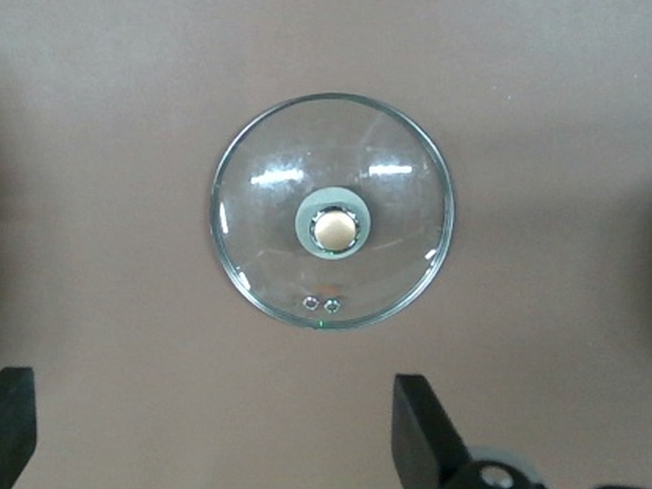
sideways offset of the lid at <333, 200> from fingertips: right by 8.5 cm
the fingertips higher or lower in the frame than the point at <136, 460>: higher
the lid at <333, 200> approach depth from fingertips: 40.5 cm
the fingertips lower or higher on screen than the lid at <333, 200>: lower
